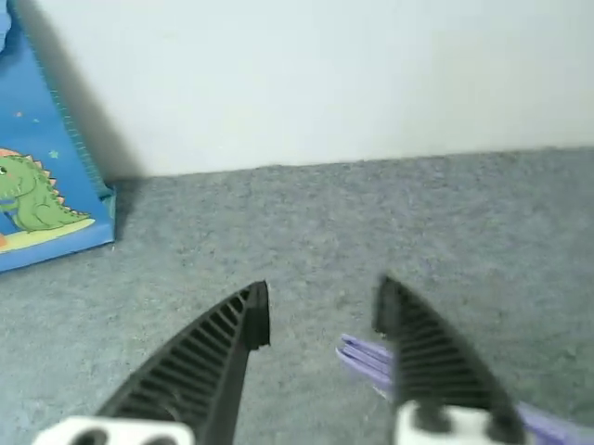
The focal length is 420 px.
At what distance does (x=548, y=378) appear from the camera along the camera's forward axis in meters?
0.308

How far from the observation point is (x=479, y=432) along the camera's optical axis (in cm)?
7.3

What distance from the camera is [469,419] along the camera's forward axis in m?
0.076

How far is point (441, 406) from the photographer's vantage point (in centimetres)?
8.1

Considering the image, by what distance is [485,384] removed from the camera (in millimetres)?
86

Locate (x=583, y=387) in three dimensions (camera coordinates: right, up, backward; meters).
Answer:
(0.213, -0.123, -0.305)

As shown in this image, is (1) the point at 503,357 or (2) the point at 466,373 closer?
(2) the point at 466,373

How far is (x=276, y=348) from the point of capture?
0.332 metres

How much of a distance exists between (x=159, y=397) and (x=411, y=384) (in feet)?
0.169

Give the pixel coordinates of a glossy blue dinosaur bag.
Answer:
(45,184)

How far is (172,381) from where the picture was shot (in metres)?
0.090

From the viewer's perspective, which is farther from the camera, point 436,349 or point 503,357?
point 503,357

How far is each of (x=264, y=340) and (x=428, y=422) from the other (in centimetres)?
5.8

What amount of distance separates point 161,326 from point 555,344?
1.028 feet

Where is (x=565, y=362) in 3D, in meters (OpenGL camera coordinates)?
(0.205, -0.106, -0.314)

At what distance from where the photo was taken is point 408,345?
0.323ft

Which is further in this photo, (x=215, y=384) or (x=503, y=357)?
(x=503, y=357)

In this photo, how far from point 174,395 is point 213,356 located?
14 mm
